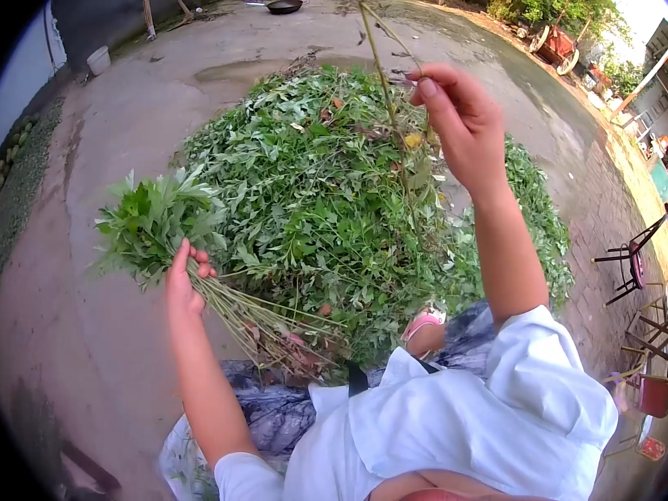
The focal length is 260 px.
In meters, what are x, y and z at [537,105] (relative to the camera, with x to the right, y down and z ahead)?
(1.712, -1.252, 1.398)

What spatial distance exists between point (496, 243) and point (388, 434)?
0.227m

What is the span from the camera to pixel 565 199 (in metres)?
1.046

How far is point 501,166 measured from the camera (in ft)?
0.549

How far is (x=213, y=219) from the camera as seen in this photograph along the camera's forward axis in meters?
0.418

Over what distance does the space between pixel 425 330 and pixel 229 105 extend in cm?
128.2

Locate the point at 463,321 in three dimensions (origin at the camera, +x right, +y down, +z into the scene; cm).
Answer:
(32.6, 18.3, 57.2)

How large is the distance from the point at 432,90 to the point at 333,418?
361mm

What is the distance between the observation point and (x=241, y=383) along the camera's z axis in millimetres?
382

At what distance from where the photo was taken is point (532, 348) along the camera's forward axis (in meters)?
0.190

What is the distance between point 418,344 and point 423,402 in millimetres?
531

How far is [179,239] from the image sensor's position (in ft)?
1.111

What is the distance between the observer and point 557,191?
3.498 feet

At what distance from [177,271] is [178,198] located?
0.107 metres

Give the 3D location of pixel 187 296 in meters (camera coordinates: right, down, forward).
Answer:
(-0.209, 0.065, 0.316)

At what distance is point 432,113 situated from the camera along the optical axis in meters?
0.165

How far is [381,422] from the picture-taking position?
228 millimetres

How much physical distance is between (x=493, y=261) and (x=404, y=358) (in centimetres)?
24.2

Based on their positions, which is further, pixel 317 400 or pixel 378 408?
pixel 317 400
